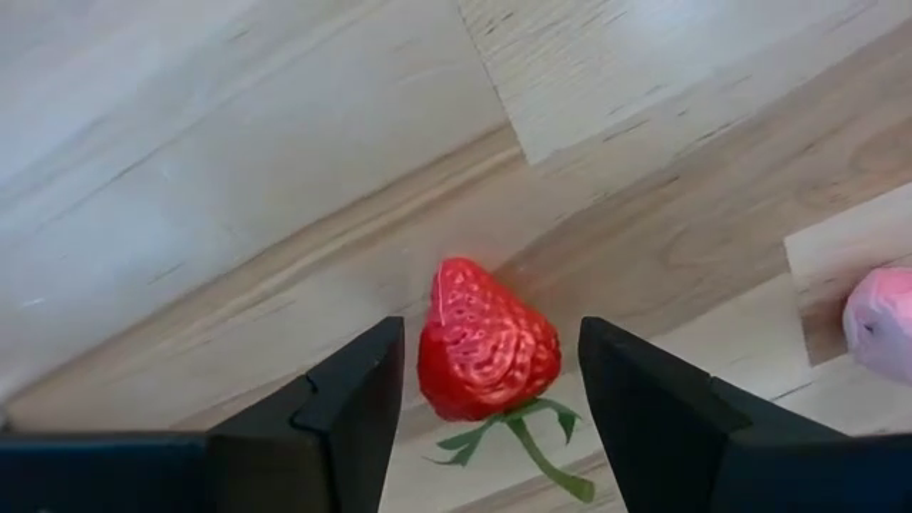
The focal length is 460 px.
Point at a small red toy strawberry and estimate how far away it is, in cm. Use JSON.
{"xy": [488, 342], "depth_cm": 9.3}
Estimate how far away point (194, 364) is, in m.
0.118
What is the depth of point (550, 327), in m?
0.102
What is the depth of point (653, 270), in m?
0.117
